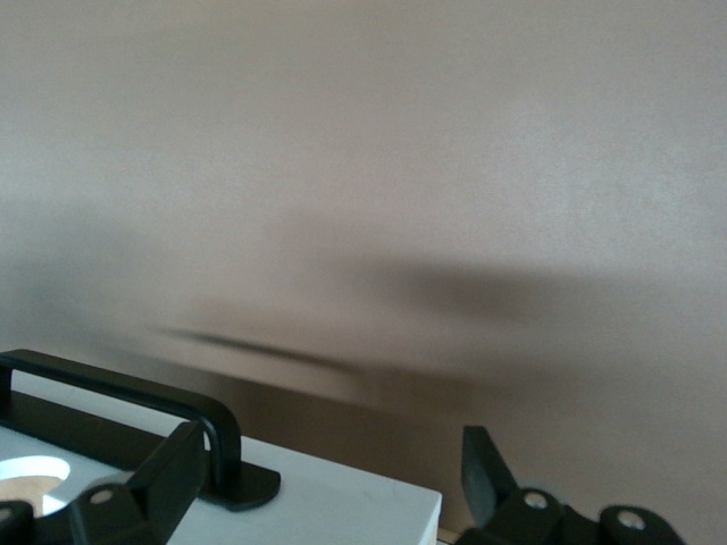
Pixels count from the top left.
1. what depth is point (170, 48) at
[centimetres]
That's 37.1 cm.
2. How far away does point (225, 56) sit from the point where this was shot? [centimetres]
I'd say 35.0 cm.
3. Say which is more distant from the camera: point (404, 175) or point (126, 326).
Point (126, 326), by depth.
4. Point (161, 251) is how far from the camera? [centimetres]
Approximately 39.0 cm.
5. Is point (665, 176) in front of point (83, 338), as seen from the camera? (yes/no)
yes
